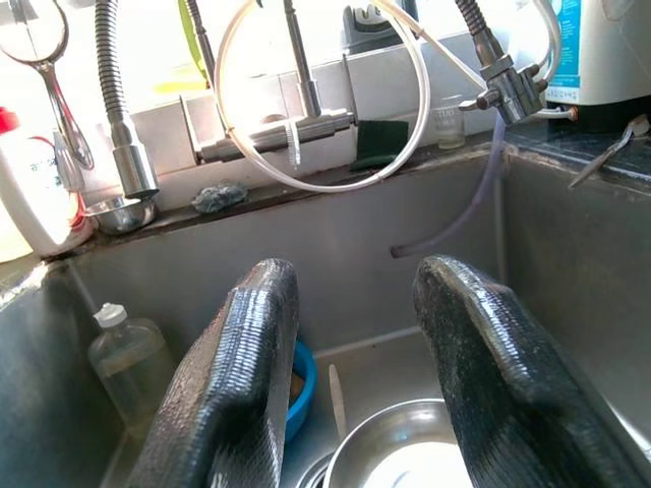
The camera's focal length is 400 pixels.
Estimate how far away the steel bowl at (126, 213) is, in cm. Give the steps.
Actual span ≈ 6.9 cm
Edge pixels: (95, 221), (155, 206)
Apparent span = sqrt((155 - 95)^2 + (221 - 206)^2) = 62 px
Distance = focal length * actual span / apparent span = 400 * 6.9 / 62 = 44.5 cm
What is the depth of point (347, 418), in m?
0.43
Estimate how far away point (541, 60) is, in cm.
34.5
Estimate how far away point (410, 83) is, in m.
0.49
